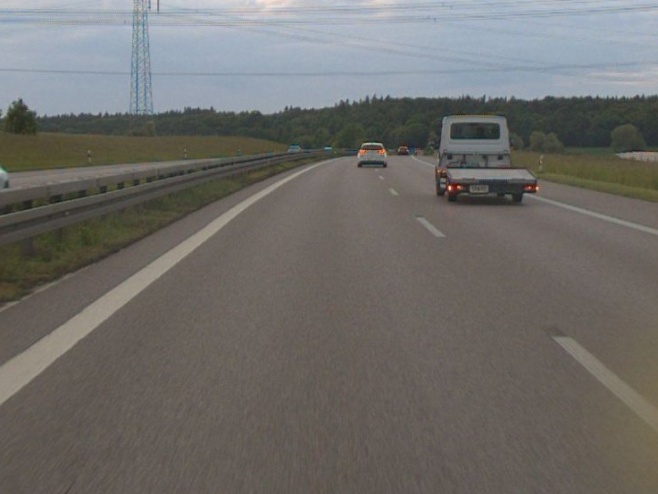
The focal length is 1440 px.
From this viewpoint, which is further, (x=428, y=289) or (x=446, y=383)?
(x=428, y=289)

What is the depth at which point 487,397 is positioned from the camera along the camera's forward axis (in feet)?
29.1

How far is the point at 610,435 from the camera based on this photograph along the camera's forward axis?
7676mm

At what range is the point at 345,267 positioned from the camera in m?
17.7

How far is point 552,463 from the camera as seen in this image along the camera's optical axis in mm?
7100

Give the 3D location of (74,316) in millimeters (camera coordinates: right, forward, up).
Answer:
(-2205, 12619, -570)

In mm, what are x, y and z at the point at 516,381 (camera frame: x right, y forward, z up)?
(1222, 9461, -831)

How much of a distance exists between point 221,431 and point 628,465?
7.13 feet

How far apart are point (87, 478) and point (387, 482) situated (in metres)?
1.38

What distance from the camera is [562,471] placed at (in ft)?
22.8

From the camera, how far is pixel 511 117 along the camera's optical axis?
39.0 metres

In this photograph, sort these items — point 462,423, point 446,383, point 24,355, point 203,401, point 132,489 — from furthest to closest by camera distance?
point 24,355, point 446,383, point 203,401, point 462,423, point 132,489

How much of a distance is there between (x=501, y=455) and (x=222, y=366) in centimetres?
320

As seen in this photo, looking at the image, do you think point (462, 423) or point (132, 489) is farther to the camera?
point (462, 423)

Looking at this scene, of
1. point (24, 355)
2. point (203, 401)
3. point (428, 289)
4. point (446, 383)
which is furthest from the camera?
point (428, 289)

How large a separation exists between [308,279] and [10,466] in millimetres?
9471

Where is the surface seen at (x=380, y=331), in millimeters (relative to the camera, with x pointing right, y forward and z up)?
(424, 11876, -658)

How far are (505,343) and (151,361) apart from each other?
2.83 metres

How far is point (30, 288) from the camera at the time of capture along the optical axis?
48.9 feet

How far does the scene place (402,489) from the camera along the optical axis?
6.53 meters

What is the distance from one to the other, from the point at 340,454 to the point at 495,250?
13.7 meters

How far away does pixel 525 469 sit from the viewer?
7.01m

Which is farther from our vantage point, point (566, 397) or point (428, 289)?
point (428, 289)
